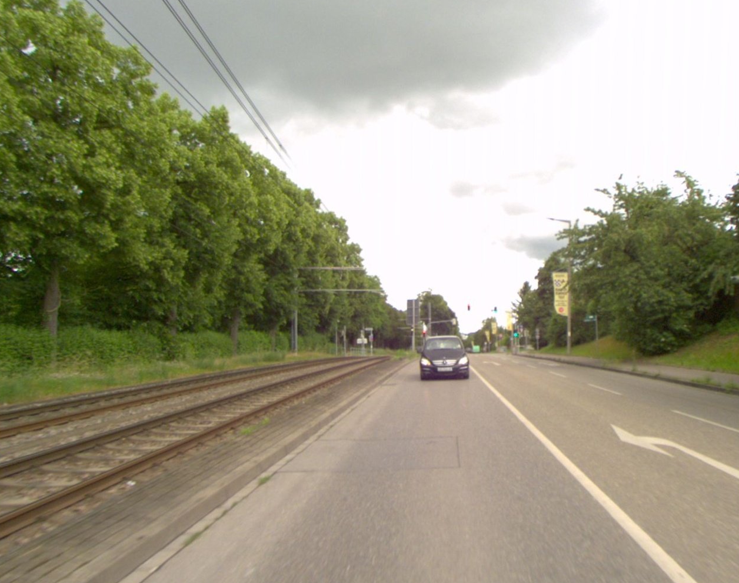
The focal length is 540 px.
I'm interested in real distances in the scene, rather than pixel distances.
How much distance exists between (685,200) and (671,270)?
3.44 m

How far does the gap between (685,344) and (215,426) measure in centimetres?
2278

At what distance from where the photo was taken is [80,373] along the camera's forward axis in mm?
19918

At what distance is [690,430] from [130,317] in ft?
80.3

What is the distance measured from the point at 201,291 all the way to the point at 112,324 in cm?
663

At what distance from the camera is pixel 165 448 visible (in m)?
8.87

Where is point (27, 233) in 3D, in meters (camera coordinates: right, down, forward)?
(-9.89, -1.60, 17.57)

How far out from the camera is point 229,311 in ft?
115

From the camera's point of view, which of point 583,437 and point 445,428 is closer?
point 583,437

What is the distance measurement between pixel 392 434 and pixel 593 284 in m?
19.6

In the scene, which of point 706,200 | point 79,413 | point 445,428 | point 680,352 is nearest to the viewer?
point 445,428

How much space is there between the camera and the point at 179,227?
26908 mm

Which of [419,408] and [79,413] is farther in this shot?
[79,413]

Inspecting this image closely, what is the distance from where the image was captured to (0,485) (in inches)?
263

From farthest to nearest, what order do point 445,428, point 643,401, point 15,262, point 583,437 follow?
point 15,262, point 643,401, point 445,428, point 583,437

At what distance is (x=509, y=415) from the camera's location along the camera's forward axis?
10.1 m

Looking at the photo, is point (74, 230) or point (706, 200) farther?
point (706, 200)

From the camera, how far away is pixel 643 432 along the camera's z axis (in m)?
7.82

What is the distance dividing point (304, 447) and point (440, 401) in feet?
17.9

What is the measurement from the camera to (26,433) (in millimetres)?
10039

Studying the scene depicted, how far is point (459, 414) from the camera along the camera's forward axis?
10.8 meters

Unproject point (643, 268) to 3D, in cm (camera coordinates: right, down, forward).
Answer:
(1416, -116, 2596)

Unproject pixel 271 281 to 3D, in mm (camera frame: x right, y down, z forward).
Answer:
(-7350, -637, 44162)
